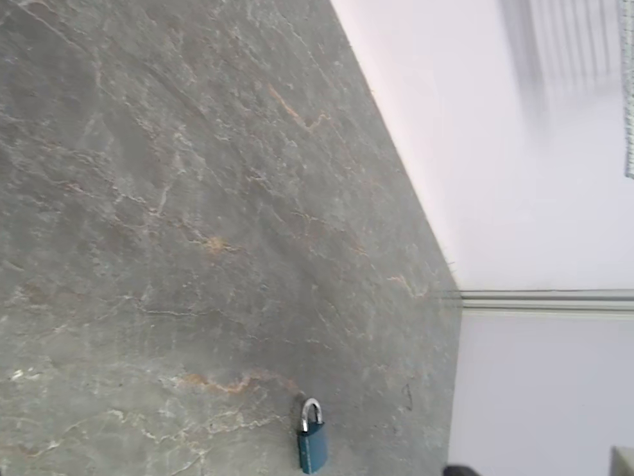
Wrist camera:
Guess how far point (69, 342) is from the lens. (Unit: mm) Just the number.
224
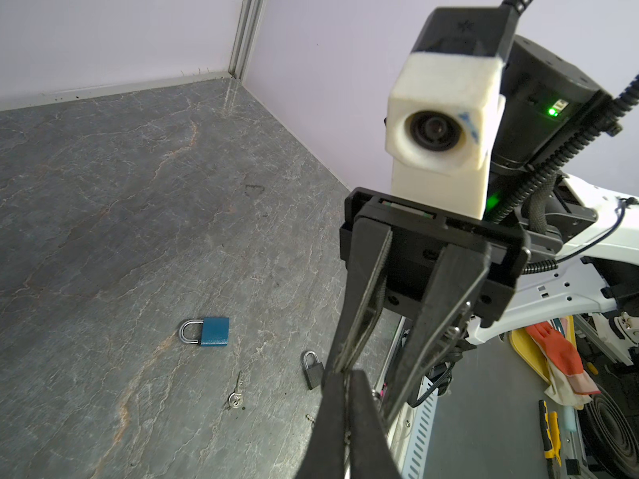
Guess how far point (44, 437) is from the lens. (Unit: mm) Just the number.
296
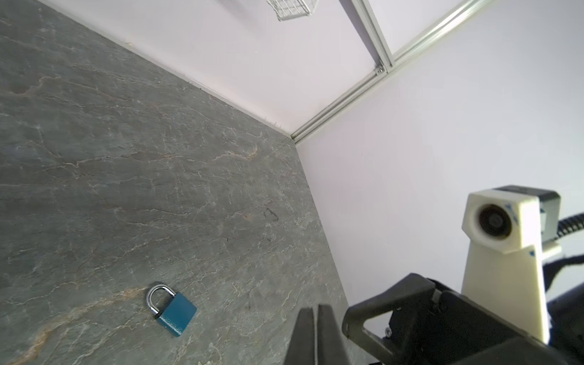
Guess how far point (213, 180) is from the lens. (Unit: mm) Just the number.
488
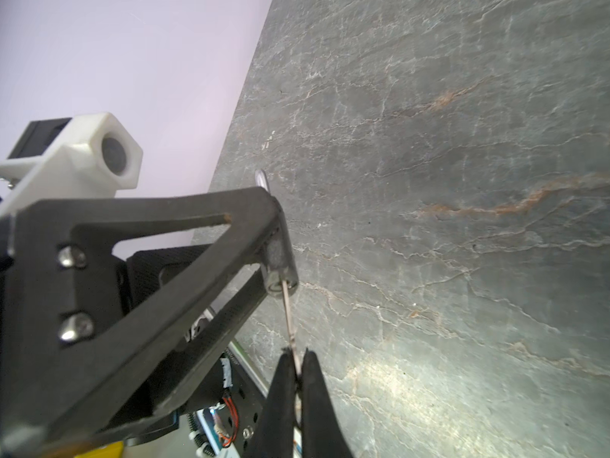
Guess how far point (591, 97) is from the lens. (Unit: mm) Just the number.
180
